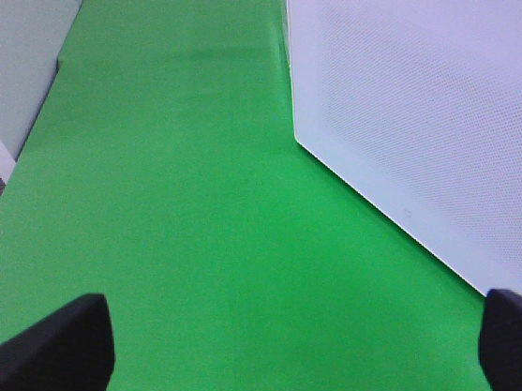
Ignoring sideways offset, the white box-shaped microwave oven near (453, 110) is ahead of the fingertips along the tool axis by 8.9 inches.
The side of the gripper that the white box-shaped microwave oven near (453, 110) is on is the right.
